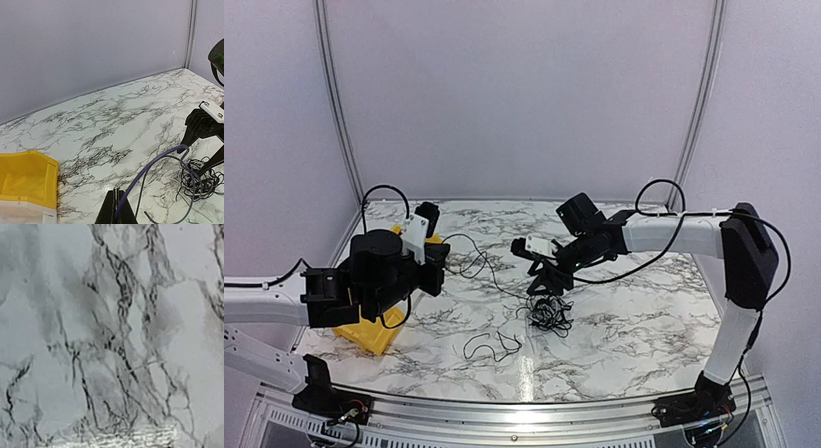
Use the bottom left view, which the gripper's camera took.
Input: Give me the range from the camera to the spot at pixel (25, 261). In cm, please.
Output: 21.8 cm
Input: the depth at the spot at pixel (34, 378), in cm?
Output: 20.1 cm
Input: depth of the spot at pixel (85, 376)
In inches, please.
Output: 8.2 in
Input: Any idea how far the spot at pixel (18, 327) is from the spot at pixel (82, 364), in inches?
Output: 1.6 in
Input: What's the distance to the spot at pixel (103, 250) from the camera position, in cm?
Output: 23.2 cm
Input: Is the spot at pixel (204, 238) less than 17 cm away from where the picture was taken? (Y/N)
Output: N
